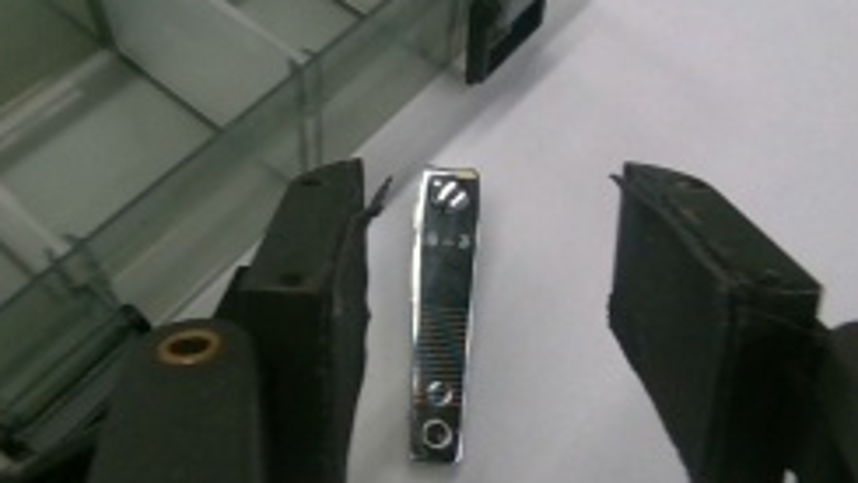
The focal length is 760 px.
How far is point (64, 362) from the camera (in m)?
0.108
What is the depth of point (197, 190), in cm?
12.1
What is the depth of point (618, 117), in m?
0.183
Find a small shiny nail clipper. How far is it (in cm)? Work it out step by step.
Pixel: (443, 320)
Edge pixels: (432, 460), (448, 170)
Size in the image = sqrt((448 - 432)^2 + (460 - 170)^2) = 290 px
Real size ≈ 5.6 cm
Depth = focal length * real size / size in the image = 760 * 5.6 / 290 = 14.7 cm
